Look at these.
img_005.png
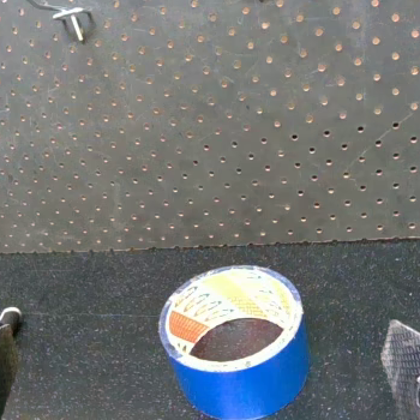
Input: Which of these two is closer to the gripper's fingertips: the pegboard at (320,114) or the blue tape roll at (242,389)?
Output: The blue tape roll
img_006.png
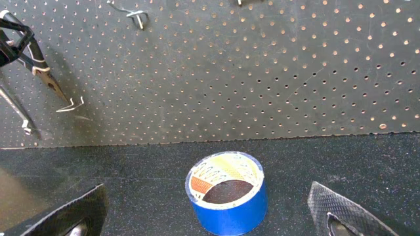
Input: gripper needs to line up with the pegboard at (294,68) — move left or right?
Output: Right
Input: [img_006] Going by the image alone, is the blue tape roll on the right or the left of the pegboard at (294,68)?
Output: Left
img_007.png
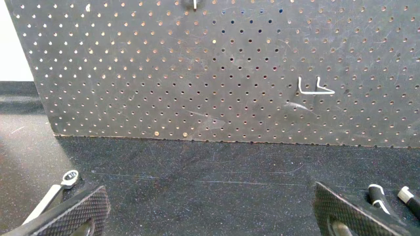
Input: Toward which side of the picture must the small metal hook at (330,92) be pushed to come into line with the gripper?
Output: Left
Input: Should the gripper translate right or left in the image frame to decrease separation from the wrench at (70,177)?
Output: Left
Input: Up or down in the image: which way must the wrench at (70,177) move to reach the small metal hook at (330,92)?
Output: Up
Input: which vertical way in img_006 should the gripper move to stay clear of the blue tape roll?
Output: Up
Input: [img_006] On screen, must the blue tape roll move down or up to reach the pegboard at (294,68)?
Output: Up
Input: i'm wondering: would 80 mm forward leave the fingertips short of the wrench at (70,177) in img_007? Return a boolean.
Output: True
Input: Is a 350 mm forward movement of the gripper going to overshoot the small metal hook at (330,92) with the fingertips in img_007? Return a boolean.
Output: True
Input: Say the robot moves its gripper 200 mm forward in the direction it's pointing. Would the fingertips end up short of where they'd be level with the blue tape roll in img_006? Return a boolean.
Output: False
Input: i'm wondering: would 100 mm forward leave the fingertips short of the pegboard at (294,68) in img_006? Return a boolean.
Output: True
